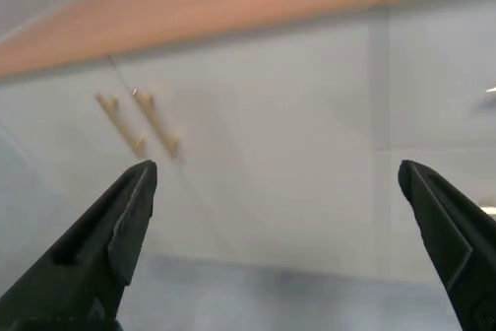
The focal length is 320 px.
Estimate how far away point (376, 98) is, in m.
0.441
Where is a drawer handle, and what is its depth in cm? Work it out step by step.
Position in the image: (169, 139)
Opposite edges: (140, 92), (177, 151)
Apparent size = sqrt((177 - 140)**2 + (151 - 92)**2) = 70 px
Real size ~ 13.3 cm
Depth = focal length * real size / apparent size = 320 * 13.3 / 70 = 60.8 cm
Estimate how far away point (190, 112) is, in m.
0.547
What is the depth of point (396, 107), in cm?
44.6
